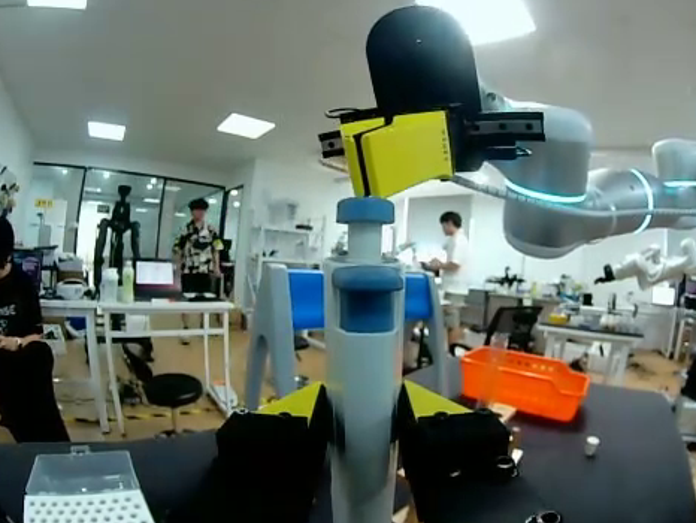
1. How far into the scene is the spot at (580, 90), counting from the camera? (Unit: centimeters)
approximately 186.5 centimeters
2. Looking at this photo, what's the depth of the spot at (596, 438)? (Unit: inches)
approximately 14.5 inches
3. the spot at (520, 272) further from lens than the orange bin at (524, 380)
yes
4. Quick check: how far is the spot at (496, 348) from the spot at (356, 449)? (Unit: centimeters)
approximately 54.7 centimeters
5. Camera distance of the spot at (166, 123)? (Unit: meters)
approximately 3.355 meters
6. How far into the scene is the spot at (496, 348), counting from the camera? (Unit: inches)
approximately 21.8 inches
